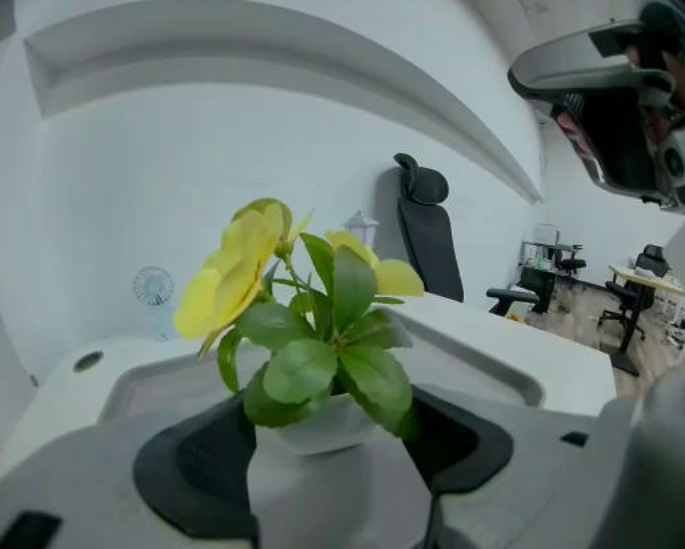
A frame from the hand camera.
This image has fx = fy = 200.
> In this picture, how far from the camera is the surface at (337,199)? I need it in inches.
24.4 inches.
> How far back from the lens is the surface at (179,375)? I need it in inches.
6.9 inches.
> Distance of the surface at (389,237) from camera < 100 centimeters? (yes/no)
Yes.
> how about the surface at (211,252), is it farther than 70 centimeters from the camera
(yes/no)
No.
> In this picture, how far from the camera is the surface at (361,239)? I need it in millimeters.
436 millimeters.
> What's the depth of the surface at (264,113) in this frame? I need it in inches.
17.4 inches.
